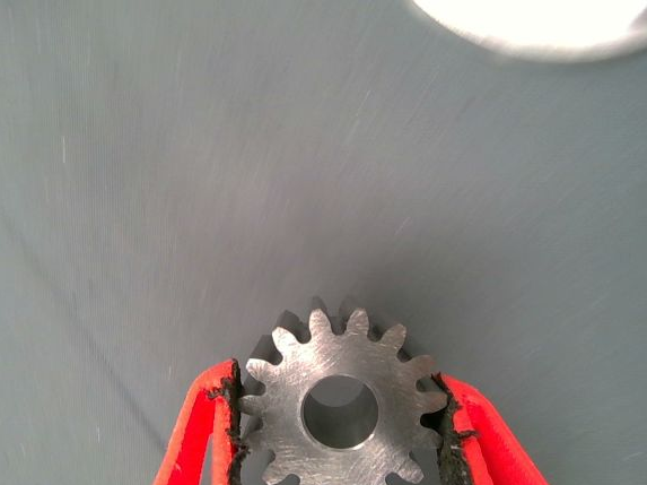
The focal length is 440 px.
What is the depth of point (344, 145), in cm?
14.2
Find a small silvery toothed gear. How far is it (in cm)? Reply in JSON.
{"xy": [342, 449], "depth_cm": 8.4}
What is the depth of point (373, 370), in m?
0.083
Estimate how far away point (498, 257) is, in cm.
14.2
